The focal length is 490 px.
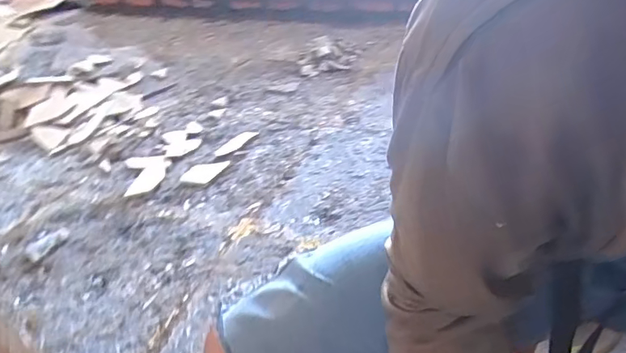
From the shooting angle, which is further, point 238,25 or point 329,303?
point 238,25

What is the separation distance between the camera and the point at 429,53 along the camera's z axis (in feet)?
0.70

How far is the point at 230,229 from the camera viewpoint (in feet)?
3.40

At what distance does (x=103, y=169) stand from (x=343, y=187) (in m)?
0.66

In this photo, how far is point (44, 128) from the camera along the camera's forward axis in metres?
1.50

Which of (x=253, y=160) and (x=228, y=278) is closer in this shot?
(x=228, y=278)

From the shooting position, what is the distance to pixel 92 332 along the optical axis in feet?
2.69

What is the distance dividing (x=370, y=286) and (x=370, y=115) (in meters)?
1.02

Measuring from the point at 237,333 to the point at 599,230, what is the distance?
35.3 cm

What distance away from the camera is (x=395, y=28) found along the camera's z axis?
2191 millimetres

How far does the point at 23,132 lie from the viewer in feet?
4.97

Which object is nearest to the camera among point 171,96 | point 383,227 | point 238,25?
point 383,227

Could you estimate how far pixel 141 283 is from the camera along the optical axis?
3.002 feet

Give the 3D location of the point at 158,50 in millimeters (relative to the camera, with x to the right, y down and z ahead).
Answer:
(-686, -557, 2156)

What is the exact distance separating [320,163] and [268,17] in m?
1.59

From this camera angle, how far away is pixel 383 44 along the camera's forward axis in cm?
203.8

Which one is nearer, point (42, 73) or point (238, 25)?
point (42, 73)

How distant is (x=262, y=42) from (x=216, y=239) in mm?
1447

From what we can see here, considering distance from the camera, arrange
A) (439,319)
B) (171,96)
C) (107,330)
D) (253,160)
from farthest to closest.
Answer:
1. (171,96)
2. (253,160)
3. (107,330)
4. (439,319)

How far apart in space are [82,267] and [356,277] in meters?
0.70

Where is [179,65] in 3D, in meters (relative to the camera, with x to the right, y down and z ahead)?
(-0.547, -0.454, 2.000)

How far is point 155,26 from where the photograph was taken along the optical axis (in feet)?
8.45

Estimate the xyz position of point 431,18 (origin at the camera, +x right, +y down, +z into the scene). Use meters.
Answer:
(0.052, -0.070, 0.215)
